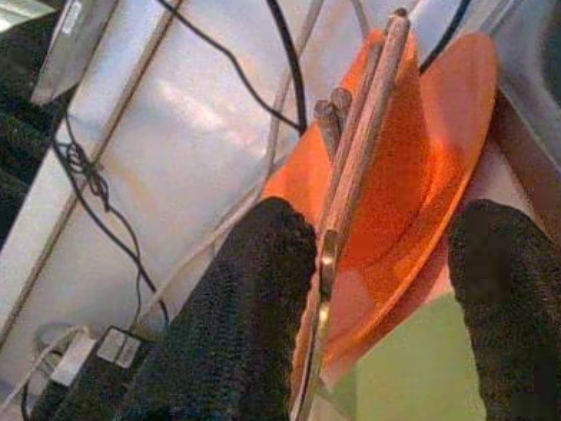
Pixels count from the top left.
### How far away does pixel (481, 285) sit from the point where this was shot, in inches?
3.5 inches.

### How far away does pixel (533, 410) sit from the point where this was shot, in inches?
2.8 inches.

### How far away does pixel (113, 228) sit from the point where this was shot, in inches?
23.0 inches.

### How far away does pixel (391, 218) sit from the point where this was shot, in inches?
12.0 inches.

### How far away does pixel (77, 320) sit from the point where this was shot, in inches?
26.2 inches.

